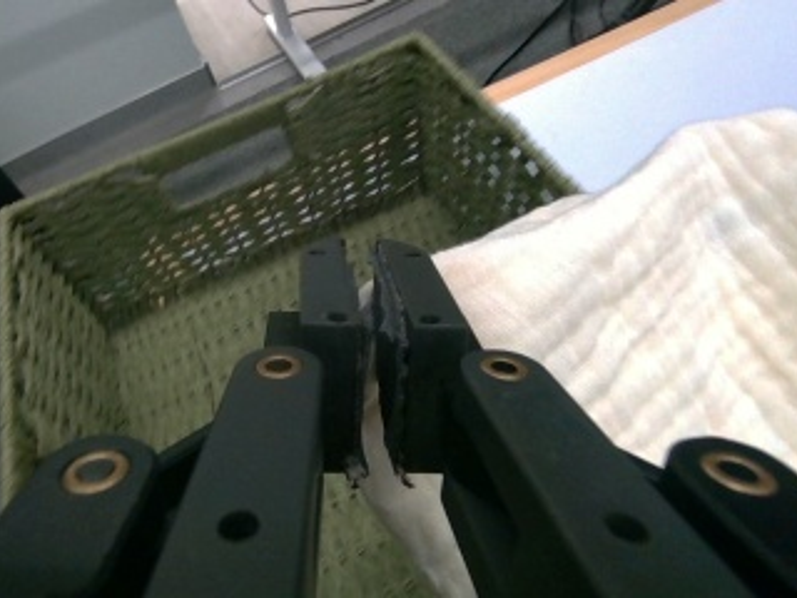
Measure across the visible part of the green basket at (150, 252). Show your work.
Actual size: about 25.7 cm
Edge pixels: (0, 362), (528, 140)
Size in the image = sqrt((528 - 0)^2 + (362 - 140)^2) = 573 px
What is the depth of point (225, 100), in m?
1.605
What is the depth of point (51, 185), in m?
1.548
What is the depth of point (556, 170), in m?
0.229
